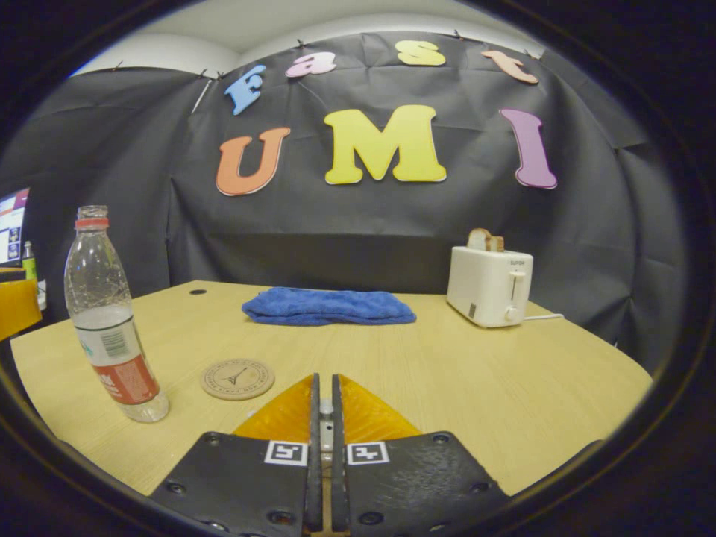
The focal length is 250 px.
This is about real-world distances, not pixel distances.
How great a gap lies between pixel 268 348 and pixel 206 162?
83.6 cm

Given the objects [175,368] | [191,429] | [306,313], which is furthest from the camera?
[306,313]

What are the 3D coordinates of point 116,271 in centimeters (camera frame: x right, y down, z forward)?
(-17.8, -0.4, 11.7)

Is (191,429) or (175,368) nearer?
(191,429)

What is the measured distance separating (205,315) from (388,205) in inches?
20.80

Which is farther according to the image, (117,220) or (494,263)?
(117,220)

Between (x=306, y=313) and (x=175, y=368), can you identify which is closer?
(x=175, y=368)

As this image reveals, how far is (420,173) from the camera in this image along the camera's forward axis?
582 mm

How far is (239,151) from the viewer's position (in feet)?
2.34

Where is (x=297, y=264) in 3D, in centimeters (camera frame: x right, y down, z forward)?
(-17.8, -1.6, 71.3)

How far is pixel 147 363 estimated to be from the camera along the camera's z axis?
0.444ft

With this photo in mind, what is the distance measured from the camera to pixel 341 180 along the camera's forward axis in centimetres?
64.6

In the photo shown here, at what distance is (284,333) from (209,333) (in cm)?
13.3

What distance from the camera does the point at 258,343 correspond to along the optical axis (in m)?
0.33

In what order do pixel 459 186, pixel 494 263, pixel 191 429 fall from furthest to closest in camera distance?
pixel 459 186 → pixel 494 263 → pixel 191 429

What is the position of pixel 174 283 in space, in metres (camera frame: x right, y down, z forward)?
(-0.689, 0.050, 0.747)

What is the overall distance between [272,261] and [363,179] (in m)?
0.39

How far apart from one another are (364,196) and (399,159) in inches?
5.94

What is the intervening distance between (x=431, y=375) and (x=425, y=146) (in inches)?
23.47

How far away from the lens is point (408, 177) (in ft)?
1.95

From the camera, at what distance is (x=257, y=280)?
2.501 ft

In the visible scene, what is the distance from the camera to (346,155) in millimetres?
629

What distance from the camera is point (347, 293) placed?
57.6 centimetres
